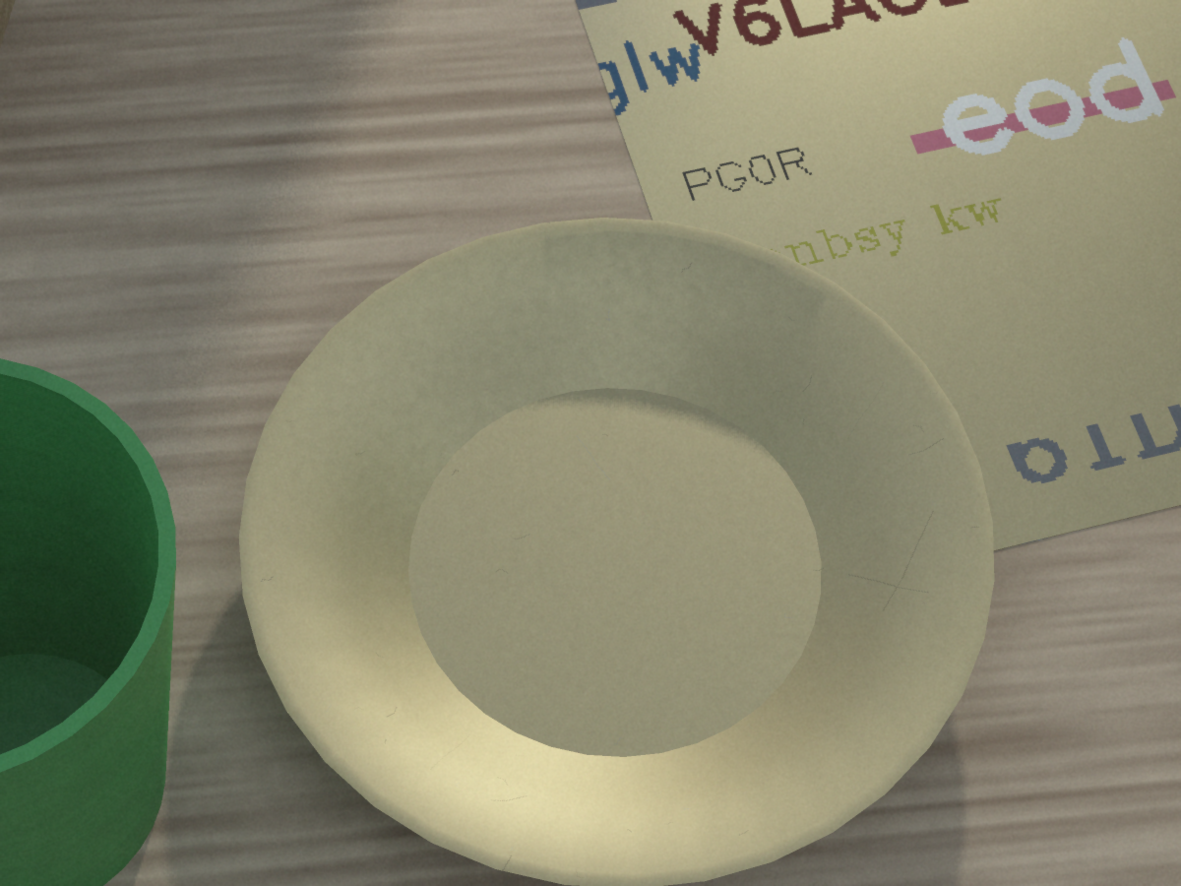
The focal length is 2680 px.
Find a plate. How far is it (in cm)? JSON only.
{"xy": [616, 552], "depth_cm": 56.7}
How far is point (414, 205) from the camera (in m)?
0.61
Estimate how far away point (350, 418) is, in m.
0.57
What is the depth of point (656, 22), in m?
0.64
